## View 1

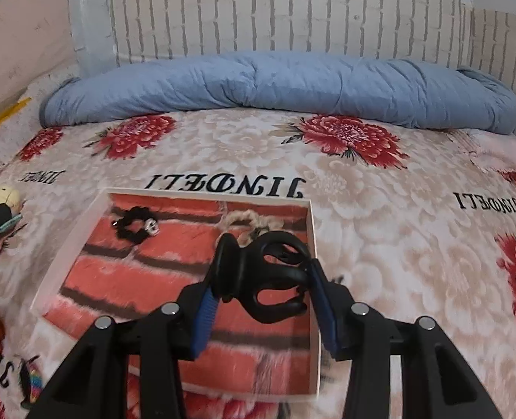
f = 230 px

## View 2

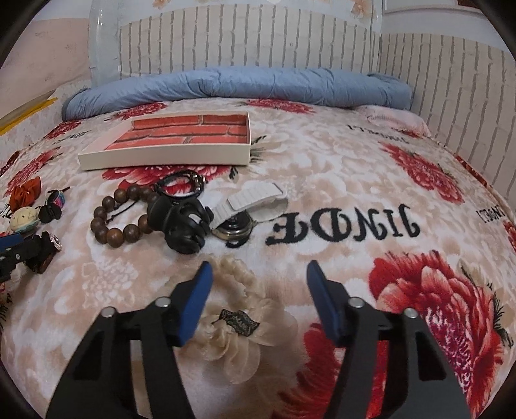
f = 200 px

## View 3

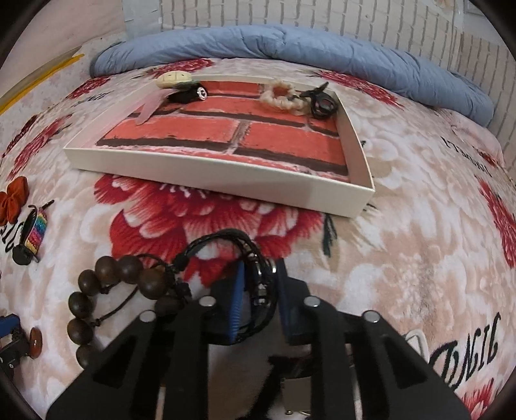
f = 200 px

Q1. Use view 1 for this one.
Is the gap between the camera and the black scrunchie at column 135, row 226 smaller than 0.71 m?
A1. Yes

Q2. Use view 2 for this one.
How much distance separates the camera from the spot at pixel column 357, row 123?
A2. Looks like 0.615 m.

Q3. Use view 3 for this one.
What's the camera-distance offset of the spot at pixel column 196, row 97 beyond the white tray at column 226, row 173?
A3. 0.126 m.

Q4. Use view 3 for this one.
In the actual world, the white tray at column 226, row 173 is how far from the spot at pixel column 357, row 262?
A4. About 0.115 m apart.

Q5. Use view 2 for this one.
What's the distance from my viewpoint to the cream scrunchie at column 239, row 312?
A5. I'd estimate 0.105 m.

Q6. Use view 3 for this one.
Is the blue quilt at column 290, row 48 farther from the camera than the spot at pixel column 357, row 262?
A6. Yes

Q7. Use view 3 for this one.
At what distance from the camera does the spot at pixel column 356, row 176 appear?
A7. Roughly 0.159 m.

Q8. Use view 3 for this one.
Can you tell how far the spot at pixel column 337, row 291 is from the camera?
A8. Looks like 0.116 m.

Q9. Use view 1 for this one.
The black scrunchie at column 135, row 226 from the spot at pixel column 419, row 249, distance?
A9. 0.402 m

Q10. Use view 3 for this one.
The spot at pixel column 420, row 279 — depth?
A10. 0.113 m, roughly.

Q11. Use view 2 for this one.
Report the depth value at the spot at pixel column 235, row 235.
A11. Its depth is about 0.184 m.

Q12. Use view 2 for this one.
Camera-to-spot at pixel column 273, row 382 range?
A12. 0.085 m from the camera.

